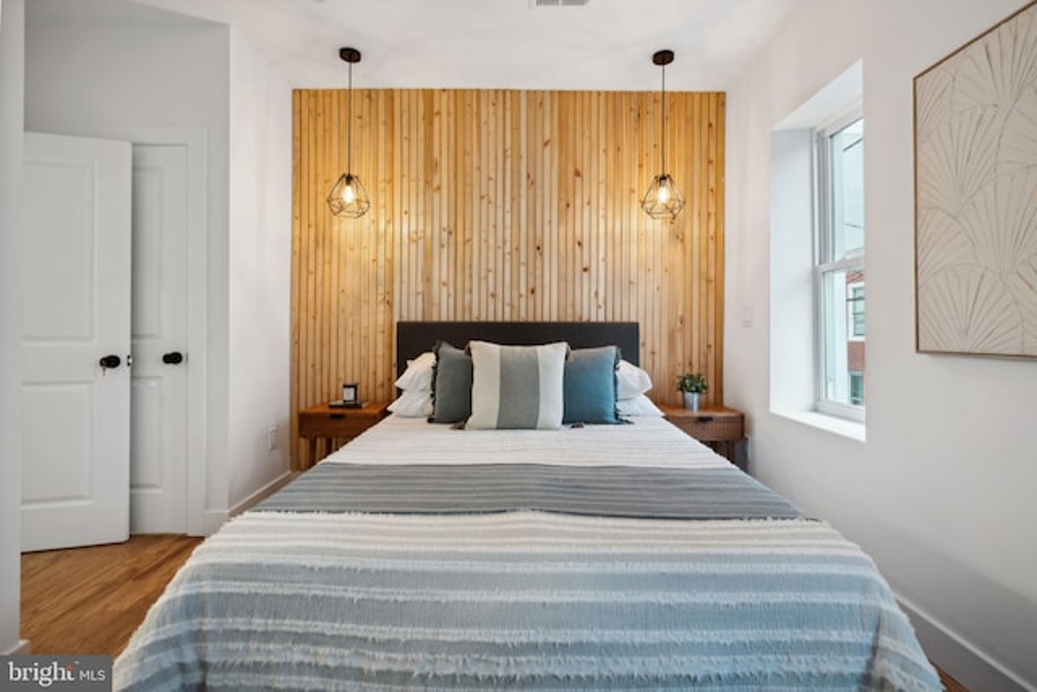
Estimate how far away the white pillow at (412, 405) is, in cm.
274.8
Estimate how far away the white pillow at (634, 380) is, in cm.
277.9
